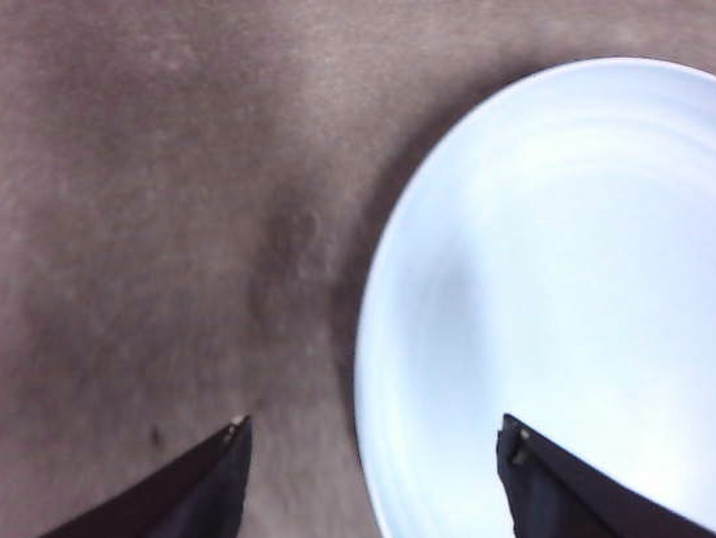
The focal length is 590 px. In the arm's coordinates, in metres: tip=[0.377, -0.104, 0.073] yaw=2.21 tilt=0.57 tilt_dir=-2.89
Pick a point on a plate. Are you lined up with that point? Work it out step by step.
Plate: pixel (577, 276)
Where the gripper would land: (335, 446)
Offset right in the picture ≈ 0.081 m
Offset up in the picture ≈ 0.054 m
Picture right, in the arm's axes = (cos(yaw), sin(yaw)) = (cos(2.21), sin(2.21)) = (-0.597, 0.803)
Picture up, in the arm's axes = (-sin(yaw), cos(yaw)) = (-0.803, -0.597)
Move = offset right × picture right + offset up × picture up = 0.081 × (-0.597, 0.803) + 0.054 × (-0.803, -0.597) = (-0.092, 0.033) m
New position = tip + move = (0.377, -0.104) + (-0.092, 0.033) = (0.285, -0.071) m
Length of the move = √((-0.092)² + 0.033²) = 0.098 m
Lined up (within 0.02 m)? 0.098 ≥ 0.02, so no
